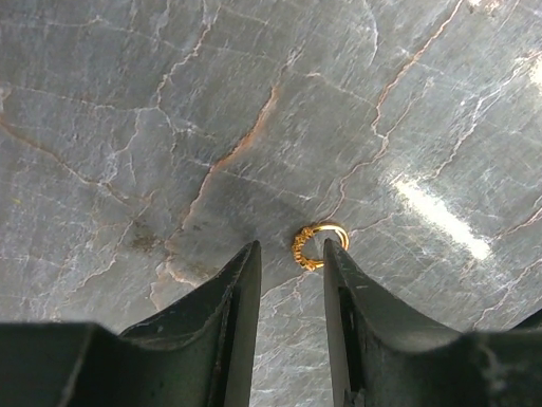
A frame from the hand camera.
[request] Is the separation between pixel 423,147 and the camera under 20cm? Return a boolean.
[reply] True
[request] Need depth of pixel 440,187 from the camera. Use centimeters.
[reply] ~15.1cm
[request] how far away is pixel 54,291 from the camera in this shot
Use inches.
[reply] ~6.2in
